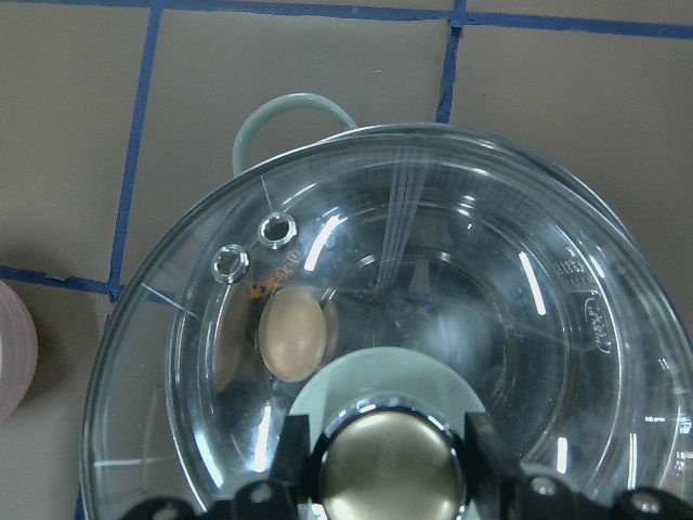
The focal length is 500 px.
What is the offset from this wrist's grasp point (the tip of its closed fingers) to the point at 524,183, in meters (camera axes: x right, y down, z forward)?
(0.066, -0.093, 0.065)

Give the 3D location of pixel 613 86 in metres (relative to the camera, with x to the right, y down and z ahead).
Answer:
(0.185, -0.121, 0.355)

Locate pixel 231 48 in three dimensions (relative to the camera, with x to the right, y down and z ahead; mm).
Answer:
(-97, -166, 399)

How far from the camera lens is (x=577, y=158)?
1.166 ft

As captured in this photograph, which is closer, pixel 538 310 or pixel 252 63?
pixel 538 310

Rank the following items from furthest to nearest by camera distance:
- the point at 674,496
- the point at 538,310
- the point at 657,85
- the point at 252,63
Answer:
1. the point at 252,63
2. the point at 657,85
3. the point at 538,310
4. the point at 674,496

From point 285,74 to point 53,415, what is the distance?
12.98 inches

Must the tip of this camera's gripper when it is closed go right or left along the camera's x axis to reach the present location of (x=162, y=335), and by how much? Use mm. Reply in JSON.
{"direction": "left", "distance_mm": 103}

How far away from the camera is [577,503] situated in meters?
0.107

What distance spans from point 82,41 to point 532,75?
365 mm

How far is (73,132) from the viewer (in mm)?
415

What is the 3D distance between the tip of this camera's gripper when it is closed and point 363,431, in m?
0.016

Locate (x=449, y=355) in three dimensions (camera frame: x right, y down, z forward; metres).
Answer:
(0.060, 0.062, 0.311)

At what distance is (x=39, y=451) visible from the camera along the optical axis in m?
0.401

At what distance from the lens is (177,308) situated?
0.244 m

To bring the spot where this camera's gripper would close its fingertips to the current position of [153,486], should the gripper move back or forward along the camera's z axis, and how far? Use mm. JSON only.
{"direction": "forward", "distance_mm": 68}

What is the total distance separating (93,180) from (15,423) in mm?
208

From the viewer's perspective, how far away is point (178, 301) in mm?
244

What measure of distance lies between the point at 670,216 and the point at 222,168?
0.329 metres

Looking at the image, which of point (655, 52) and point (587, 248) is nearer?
point (587, 248)

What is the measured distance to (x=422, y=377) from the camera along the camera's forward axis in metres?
0.176

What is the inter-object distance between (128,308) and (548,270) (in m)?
0.204

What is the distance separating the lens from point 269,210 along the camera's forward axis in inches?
9.88

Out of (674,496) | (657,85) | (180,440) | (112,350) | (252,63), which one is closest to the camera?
(674,496)

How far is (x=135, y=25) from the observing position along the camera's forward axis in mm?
412

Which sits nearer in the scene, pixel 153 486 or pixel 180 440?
pixel 153 486

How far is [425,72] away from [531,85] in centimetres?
7.8
